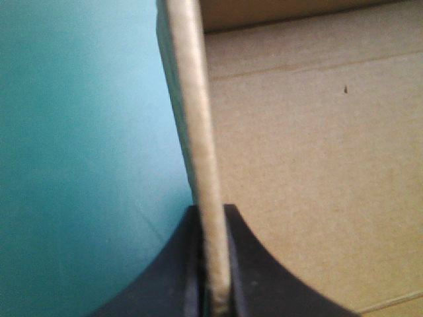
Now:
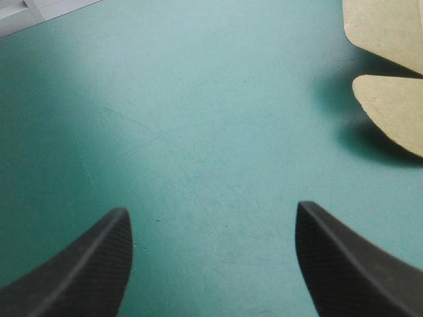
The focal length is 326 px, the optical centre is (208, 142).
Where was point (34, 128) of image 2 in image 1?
out of view
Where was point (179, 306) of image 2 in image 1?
out of view
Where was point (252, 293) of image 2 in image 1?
out of view
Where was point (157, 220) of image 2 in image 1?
out of view
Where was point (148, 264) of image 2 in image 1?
out of view
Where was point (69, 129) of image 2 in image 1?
[41, 199]
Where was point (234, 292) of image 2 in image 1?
out of view
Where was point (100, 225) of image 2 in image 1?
on the gripper
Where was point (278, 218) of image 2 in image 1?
out of view
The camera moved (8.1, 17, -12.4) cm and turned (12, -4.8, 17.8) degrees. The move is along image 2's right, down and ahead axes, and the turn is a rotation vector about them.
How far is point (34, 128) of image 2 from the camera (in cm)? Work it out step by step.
Same point in image 1: out of view, so can't triangulate
Estimated depth: about 42.3 cm
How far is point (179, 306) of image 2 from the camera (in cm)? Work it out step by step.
Same point in image 1: out of view, so can't triangulate
Estimated depth: about 28.5 cm
